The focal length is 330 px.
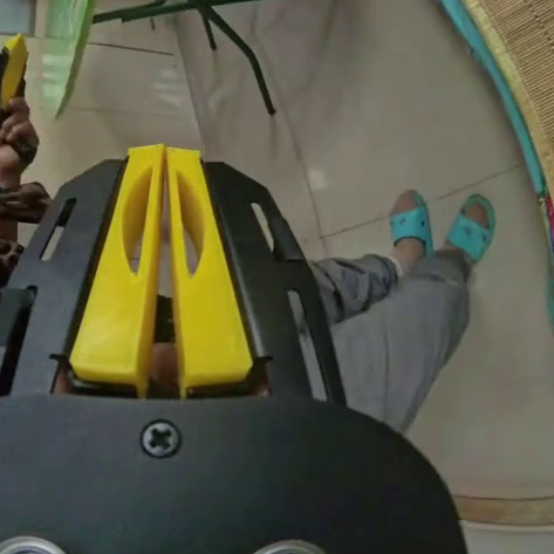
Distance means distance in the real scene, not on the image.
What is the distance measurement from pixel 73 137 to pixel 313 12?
1.20 meters

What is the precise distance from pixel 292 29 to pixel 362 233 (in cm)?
85.7

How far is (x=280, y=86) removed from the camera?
1250 millimetres

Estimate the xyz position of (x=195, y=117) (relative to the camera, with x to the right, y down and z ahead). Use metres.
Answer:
(-0.431, -0.884, 1.680)

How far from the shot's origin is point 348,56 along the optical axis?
1.01m

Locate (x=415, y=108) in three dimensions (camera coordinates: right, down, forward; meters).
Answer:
(0.452, -0.473, 0.919)

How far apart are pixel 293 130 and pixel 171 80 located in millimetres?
904

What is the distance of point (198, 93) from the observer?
5.352ft

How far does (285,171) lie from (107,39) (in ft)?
4.24

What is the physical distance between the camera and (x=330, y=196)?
121.5cm

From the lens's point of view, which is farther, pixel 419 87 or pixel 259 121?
pixel 259 121

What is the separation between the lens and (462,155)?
86.2 centimetres

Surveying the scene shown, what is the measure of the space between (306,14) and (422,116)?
64.0cm

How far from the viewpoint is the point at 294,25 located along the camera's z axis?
1115mm

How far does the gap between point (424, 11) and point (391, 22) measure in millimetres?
121

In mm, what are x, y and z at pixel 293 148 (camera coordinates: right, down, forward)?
(82, -503, 1285)

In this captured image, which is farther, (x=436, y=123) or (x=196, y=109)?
(x=196, y=109)

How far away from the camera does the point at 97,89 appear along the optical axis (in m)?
1.31

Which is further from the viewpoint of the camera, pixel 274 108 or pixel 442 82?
pixel 274 108

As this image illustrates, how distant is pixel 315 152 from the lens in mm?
1217

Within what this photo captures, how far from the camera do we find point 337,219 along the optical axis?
121.0 cm
